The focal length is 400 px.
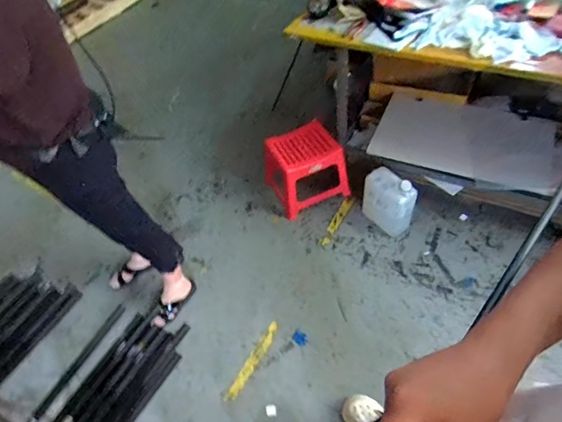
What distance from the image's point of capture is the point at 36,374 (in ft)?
4.557

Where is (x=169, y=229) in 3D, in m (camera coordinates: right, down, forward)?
(-0.504, 0.083, 1.801)

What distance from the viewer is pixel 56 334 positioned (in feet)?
4.733

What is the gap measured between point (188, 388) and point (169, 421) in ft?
0.350

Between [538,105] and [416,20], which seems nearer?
[416,20]

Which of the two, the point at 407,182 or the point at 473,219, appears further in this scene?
the point at 473,219

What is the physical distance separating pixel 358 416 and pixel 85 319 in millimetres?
1259

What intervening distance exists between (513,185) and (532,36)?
47.1 cm

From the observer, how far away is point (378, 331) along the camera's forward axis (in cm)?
137.7

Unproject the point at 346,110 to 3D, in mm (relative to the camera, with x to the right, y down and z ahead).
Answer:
(254, -391, 1559)

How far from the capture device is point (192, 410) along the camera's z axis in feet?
4.172

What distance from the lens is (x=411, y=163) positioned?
57.77 inches

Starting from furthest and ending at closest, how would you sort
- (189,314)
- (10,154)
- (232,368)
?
(189,314), (232,368), (10,154)

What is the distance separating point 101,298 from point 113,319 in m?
0.262

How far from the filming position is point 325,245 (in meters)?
1.595

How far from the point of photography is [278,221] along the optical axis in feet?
5.540

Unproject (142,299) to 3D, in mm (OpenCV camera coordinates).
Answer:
(-551, 353, 1591)

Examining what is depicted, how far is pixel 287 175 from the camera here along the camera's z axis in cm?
158.5

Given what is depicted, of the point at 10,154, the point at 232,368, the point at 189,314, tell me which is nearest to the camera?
the point at 10,154

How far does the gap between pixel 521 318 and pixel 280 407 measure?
1093 mm

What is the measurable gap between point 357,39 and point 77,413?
1.234 metres

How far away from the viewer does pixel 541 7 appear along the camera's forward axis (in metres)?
1.104
